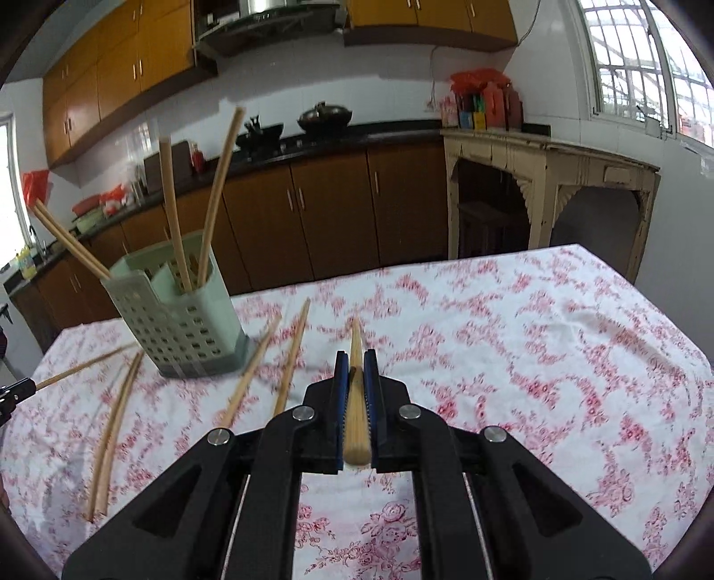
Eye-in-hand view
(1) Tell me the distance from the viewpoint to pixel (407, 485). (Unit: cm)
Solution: Roughly 15.9 centimetres.
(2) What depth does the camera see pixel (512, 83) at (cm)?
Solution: About 129.9 centimetres from the camera.
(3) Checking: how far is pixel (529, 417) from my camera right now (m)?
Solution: Roughly 0.183 metres from the viewpoint.
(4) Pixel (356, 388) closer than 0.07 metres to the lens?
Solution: no
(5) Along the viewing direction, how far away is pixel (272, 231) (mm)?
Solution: The camera is 1385 millimetres from pixel (272, 231).
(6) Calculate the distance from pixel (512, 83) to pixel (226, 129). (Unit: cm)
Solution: My estimate is 202.9 centimetres.
